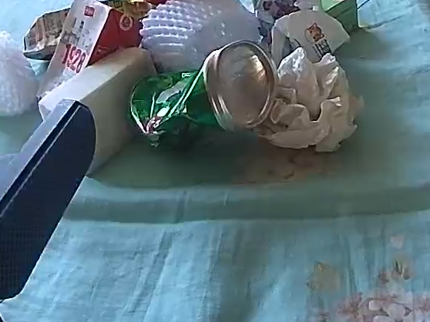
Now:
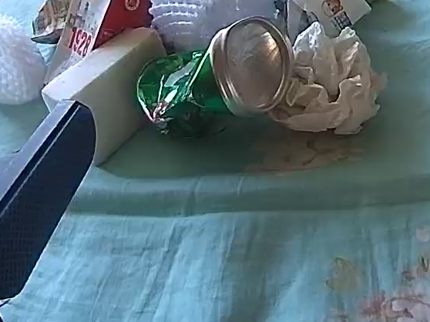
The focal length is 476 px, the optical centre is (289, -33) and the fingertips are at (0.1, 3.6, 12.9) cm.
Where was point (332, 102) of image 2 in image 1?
[313, 121]
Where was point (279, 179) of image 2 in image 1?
[263, 190]
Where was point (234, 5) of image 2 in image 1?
[221, 29]
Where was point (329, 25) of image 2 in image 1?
[311, 51]
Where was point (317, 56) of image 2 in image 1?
[300, 79]
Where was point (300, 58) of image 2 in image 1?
[284, 80]
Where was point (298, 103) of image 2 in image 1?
[282, 121]
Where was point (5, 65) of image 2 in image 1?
out of view
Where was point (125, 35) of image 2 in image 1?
[118, 54]
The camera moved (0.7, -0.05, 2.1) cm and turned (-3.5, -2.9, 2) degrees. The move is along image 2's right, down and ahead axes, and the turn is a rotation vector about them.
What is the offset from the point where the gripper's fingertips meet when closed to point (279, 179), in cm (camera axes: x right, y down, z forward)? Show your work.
Match in image 1: (263, 190)
Lens distortion: too large to triangulate
Depth ~ 21.7 cm
Right of the camera ~ -0.5 cm
Down from the camera ~ 10.4 cm
Offset = (right, down, depth) - fingertips = (-0.5, 10.4, 21.7) - (0.1, 3.6, 12.9) = (-0.6, 6.8, 8.8) cm
Would the fingertips close on that exact spot? no
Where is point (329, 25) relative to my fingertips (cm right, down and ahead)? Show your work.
Match in image 1: (311, 51)
Lens distortion: small
Without the rotation = (311, 51) rotated by (3.5, 2.9, -2) degrees = (337, 20)
Disparity in x = 337 - 329 = 8 px, too small to triangulate
Depth ~ 29.9 cm
Right of the camera = (x - centre x) * depth / focal length = (329 - 289) * 29.9 / 476 = 2.5 cm
Down from the camera = (y - centre y) * depth / focal length = (25 - (-33)) * 29.9 / 476 = 3.6 cm
Offset = (right, down, depth) - fingertips = (2.5, 3.6, 29.9) - (0.1, 3.6, 12.9) = (2.4, 0.0, 17.0) cm
Would the fingertips close on that exact spot? no
